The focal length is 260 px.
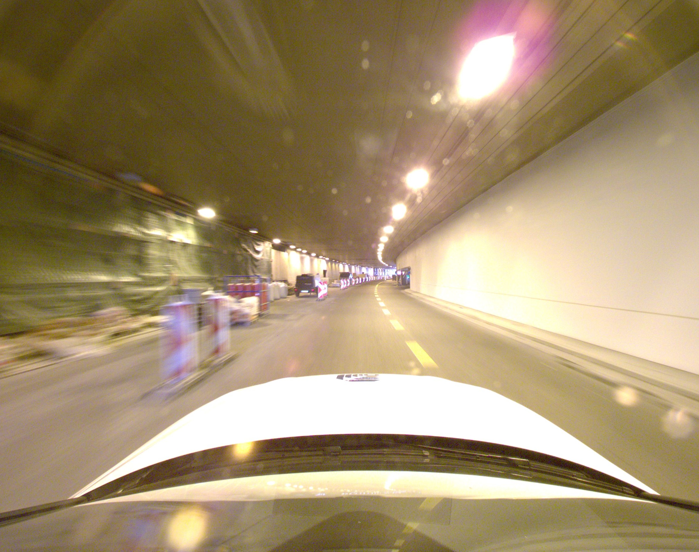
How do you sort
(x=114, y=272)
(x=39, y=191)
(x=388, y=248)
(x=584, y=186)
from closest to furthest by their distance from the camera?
(x=584, y=186)
(x=39, y=191)
(x=114, y=272)
(x=388, y=248)

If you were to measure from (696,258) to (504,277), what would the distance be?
4714mm

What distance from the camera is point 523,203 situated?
718 centimetres

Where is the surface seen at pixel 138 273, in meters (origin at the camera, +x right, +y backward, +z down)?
(-7.07, -8.56, -0.04)

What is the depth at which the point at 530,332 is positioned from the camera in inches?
244

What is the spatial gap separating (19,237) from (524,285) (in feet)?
39.5

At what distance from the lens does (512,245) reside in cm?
773

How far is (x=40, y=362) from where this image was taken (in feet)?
15.9

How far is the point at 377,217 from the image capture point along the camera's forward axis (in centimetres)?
1322

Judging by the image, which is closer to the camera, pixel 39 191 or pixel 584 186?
pixel 584 186

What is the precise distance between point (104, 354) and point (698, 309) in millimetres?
10036

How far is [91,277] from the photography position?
7083mm

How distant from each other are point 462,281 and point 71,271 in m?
13.0

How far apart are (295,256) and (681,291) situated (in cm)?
2622

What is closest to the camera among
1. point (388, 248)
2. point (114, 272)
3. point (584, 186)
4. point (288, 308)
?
point (584, 186)

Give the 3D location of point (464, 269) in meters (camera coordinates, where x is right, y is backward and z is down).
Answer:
(4.79, -11.33, -0.23)

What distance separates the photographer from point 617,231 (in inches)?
182

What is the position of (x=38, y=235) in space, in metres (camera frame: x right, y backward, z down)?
(-7.16, -5.93, -0.87)

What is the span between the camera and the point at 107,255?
25.2ft

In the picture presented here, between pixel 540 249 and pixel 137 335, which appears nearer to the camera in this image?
pixel 540 249

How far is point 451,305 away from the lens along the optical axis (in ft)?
39.2

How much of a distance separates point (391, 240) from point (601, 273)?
55.6 feet

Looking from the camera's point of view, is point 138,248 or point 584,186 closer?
point 584,186
